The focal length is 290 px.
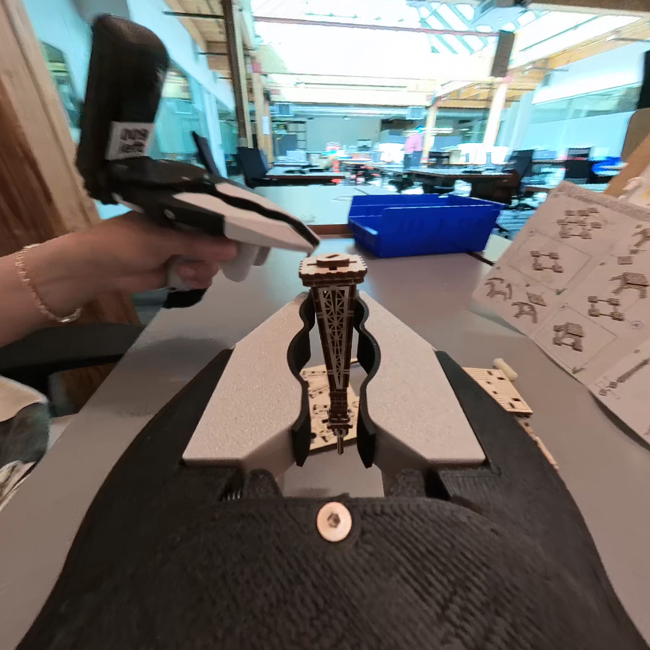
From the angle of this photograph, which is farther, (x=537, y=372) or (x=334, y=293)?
(x=537, y=372)

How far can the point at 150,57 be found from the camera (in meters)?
0.187

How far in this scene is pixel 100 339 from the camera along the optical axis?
0.411m

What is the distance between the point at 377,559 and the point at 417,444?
2.6 centimetres

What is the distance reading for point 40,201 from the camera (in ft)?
2.145

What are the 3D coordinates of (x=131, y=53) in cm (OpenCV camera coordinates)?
(-11.6, -16.5, 17.6)

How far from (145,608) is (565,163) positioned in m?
5.187

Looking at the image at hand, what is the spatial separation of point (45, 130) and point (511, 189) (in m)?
4.011

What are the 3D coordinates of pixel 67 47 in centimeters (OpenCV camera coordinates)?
(-301.7, -329.2, 346.5)

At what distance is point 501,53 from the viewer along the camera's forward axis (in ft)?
8.632

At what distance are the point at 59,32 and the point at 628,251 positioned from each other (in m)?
5.602

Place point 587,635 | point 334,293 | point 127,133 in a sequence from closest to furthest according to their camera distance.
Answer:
point 587,635 < point 334,293 < point 127,133

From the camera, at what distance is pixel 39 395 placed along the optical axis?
12.44 inches

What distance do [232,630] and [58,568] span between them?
19.3 cm

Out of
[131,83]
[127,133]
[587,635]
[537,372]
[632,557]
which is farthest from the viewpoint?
[537,372]

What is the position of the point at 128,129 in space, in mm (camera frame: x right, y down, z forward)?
(-141, -142, 212)

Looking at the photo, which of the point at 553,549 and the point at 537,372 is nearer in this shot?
the point at 553,549

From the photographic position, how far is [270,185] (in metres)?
3.107

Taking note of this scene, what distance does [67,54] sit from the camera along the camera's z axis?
3463 mm

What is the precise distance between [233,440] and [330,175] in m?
3.197

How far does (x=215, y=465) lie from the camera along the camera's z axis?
0.064 metres

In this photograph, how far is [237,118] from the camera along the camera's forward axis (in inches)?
176.46

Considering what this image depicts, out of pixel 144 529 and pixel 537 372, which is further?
pixel 537 372
